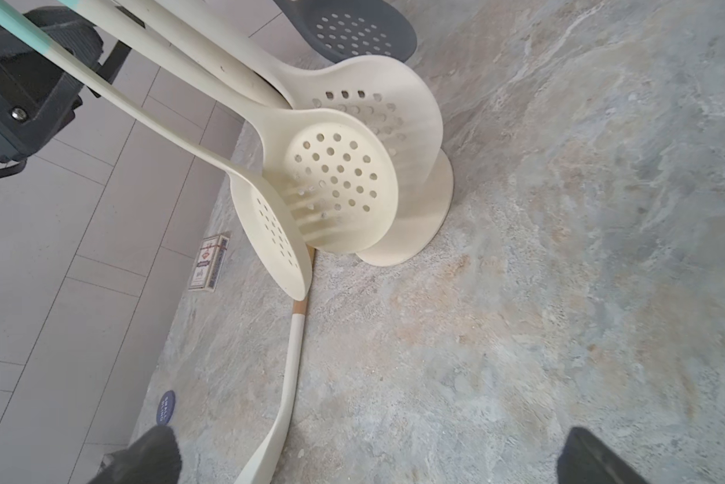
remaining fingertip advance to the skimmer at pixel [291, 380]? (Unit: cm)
About 25.0 centimetres along the axis.
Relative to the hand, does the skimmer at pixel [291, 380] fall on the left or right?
My answer: left.
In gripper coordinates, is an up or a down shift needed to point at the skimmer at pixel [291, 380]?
You'd move down.
